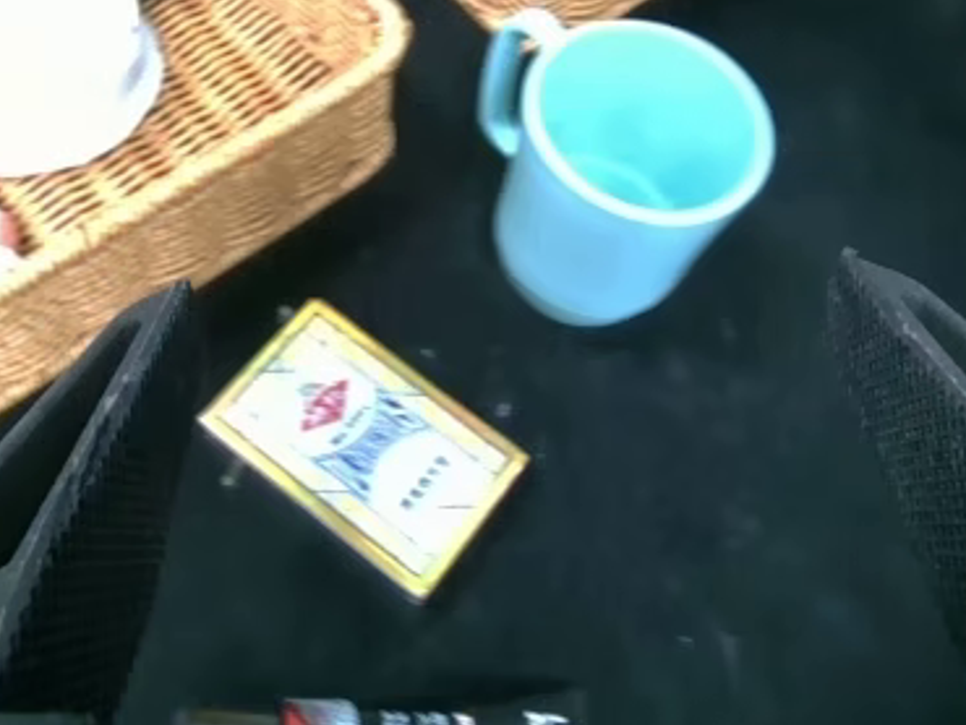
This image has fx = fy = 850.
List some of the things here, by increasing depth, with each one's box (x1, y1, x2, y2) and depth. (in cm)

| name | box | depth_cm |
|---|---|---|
| playing card box | [201, 300, 527, 600] | 28.8 |
| light blue mug | [478, 10, 775, 326] | 32.3 |

